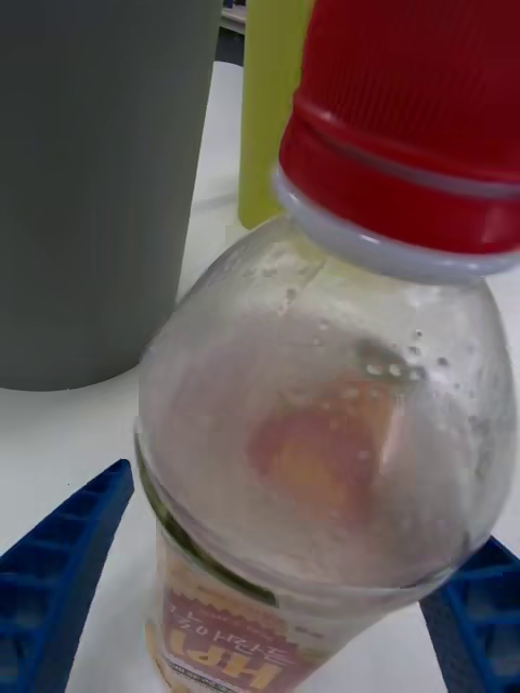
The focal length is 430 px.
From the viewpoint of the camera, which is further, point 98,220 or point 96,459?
point 96,459

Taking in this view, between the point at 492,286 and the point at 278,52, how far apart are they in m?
0.28

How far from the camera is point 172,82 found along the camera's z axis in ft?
0.55

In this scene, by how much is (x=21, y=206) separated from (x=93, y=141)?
39 millimetres

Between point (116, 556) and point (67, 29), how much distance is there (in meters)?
0.20

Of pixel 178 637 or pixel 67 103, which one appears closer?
pixel 178 637

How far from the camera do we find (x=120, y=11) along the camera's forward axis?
0.447ft

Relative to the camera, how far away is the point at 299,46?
30.0 centimetres

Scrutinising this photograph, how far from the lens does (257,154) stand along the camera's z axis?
377mm

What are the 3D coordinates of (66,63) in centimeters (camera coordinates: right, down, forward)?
(-6.3, -9.4, 13.8)

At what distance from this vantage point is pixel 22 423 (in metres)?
0.24

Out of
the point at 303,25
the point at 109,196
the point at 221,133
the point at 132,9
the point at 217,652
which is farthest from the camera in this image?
the point at 221,133

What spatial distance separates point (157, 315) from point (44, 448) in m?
0.10

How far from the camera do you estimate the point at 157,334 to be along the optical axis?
0.922 feet

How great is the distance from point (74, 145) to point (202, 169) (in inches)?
15.80

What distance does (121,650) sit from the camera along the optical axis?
0.550ft

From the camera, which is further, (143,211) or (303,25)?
(303,25)

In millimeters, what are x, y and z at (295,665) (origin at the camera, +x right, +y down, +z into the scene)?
(8, 70, 93)

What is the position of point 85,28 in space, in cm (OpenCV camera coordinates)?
(-5.5, -10.2, 13.4)

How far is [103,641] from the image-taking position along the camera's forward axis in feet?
0.55

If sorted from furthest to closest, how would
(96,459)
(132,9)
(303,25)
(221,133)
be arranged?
(221,133), (303,25), (96,459), (132,9)

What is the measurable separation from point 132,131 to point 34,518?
17.8cm

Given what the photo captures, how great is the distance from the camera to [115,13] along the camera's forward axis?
0.446 feet
